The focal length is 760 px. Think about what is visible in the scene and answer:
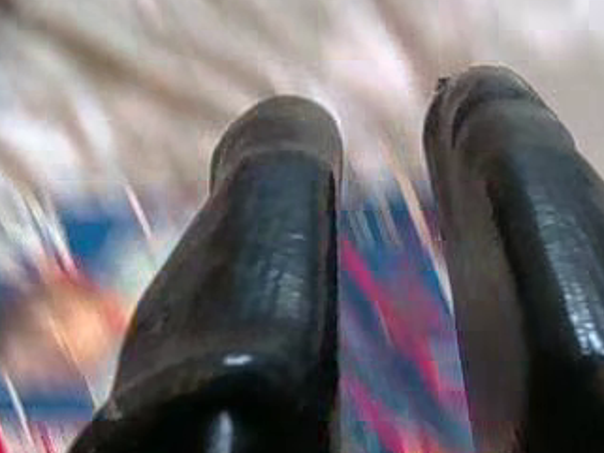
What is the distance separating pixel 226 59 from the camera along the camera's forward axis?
1.209 ft

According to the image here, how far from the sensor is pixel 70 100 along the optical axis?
1.227 ft

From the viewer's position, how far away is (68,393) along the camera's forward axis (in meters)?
0.317

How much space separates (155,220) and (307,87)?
9.4cm

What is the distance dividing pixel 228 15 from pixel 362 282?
0.517 ft

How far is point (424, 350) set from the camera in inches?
11.63

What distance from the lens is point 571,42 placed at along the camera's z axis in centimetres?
34.3

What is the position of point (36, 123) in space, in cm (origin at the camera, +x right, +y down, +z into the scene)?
(-12.7, -5.0, 37.2)

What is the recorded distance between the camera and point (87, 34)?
1.264ft

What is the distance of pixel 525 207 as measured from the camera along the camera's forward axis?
0.217 feet

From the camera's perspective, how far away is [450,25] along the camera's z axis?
356mm

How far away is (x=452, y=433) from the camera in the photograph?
28.5 cm

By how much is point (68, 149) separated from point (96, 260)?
62 mm

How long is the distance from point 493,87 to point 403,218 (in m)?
0.232

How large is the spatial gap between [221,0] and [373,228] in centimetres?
14.9

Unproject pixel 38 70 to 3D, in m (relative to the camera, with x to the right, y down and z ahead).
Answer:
(-0.130, -0.077, 0.382)

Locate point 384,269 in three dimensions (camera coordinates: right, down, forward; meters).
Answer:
(0.034, 0.018, 0.309)

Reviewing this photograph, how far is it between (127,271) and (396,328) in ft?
0.391

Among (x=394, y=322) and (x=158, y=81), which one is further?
(x=158, y=81)

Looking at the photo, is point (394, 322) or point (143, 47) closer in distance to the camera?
point (394, 322)
